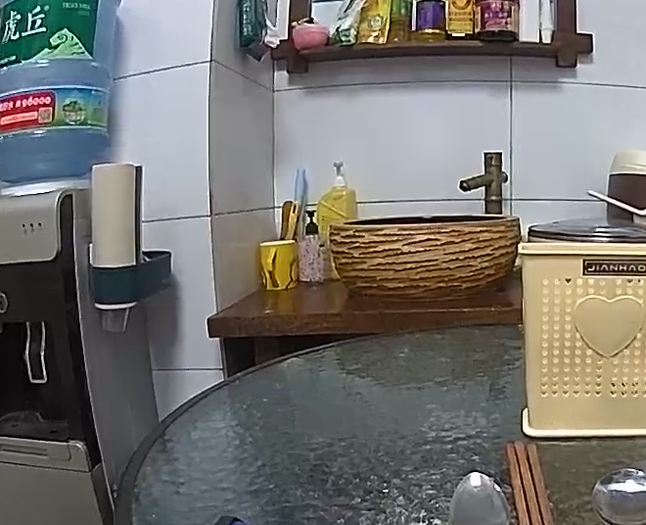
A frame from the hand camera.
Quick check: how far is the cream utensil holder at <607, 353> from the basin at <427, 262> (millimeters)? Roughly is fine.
~626 millimeters
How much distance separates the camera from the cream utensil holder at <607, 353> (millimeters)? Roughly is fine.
The cream utensil holder at <607, 353> sits about 431 millimeters away.
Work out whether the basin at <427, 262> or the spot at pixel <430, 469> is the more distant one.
The basin at <427, 262>, I'd say.
